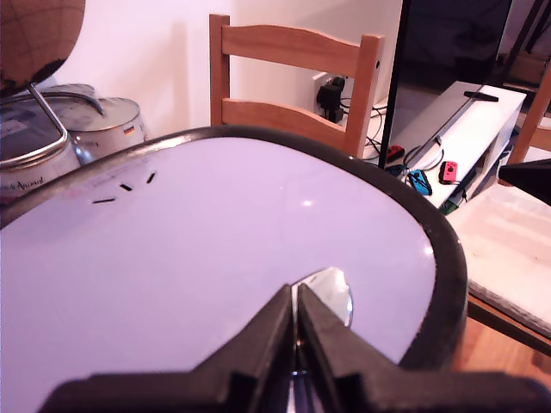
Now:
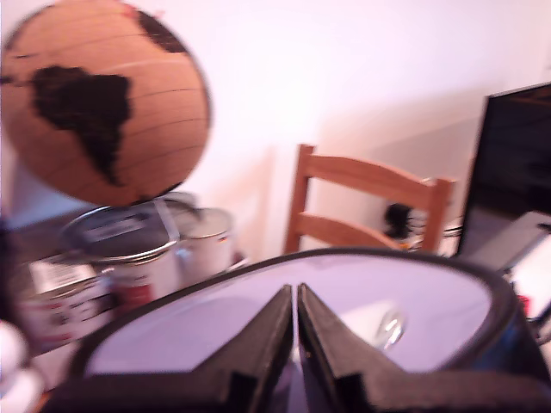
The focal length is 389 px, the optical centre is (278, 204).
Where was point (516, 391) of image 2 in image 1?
on the gripper
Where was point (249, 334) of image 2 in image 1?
on the gripper
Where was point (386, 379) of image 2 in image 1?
on the gripper
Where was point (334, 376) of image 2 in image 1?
on the gripper
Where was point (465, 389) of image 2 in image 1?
on the gripper
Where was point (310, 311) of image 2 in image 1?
on the gripper
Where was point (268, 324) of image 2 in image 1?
on the gripper
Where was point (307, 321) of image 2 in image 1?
on the gripper
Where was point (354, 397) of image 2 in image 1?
on the gripper
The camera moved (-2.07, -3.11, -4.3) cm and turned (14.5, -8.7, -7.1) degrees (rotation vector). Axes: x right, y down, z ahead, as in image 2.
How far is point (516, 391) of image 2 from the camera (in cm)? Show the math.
In image 1: it moves with the camera, so can't triangulate
Depth ≈ 5.2 cm
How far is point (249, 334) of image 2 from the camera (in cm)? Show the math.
In image 1: it moves with the camera, so can't triangulate
Depth ≈ 9.5 cm
